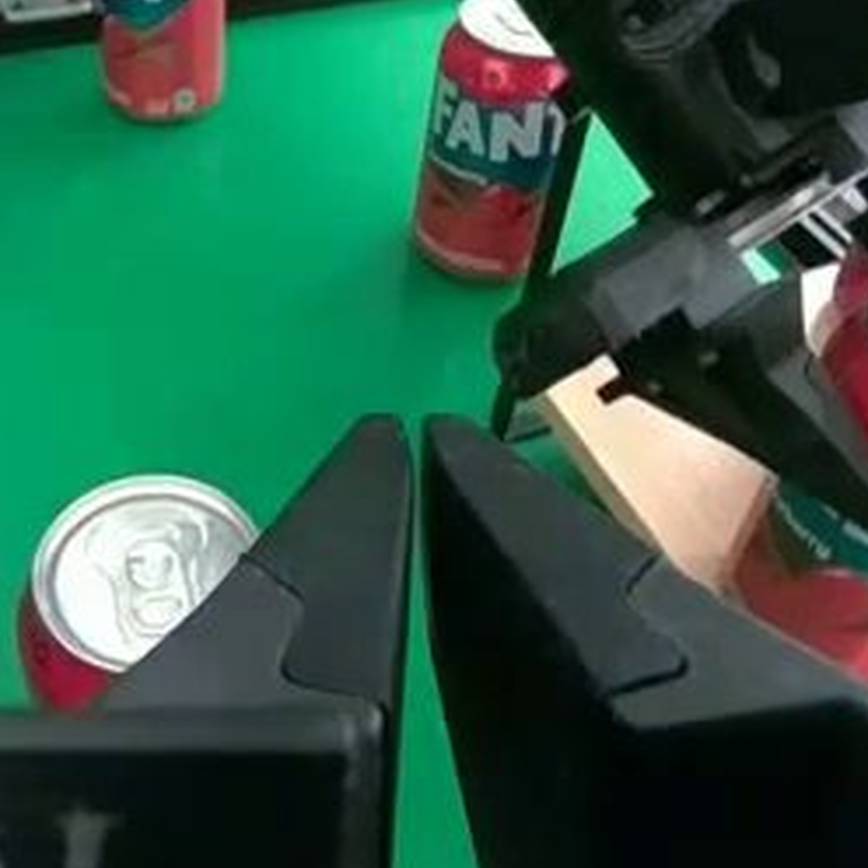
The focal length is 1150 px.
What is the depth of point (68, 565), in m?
0.27
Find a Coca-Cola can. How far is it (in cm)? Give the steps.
Position in the image: (141, 547)
Edge pixels: (24, 664), (205, 484)
Span in the image = sqrt((205 - 24)^2 + (664 - 484)^2) = 255 px
Physical span: about 5.9 cm
Distance = focal length * physical span / span in the image = 1150 * 5.9 / 255 = 26.6 cm
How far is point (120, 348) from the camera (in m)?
0.48
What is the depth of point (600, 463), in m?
0.40
